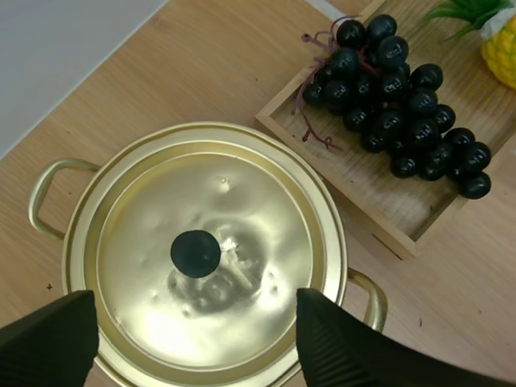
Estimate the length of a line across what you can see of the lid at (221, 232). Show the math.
Physical size ≈ 17.2 cm
Edge pixels: (125, 386), (277, 143)
Size in the image = √((277 - 125)² + (386 - 143)²) = 287 px
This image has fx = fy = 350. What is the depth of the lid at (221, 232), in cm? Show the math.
Distance = focal length × physical size / size in the image = 350 × 17.2 / 287 = 21.0 cm
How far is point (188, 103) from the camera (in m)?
0.31
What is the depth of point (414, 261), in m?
0.28
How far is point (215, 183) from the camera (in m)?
0.22
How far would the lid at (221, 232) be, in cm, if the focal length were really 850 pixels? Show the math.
Distance = focal length × physical size / size in the image = 850 × 17.2 / 287 = 50.9 cm
